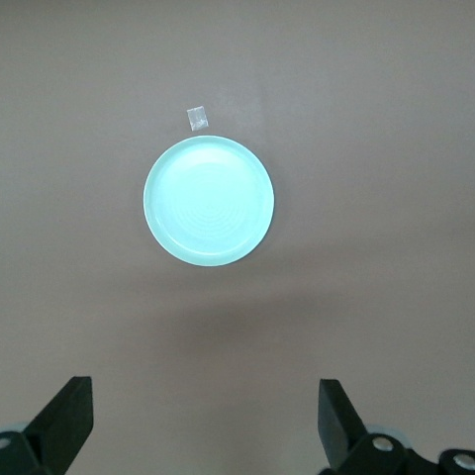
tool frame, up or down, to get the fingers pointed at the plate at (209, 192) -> up
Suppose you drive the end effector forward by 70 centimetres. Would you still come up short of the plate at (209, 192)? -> no
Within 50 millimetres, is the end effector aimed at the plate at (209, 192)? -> no
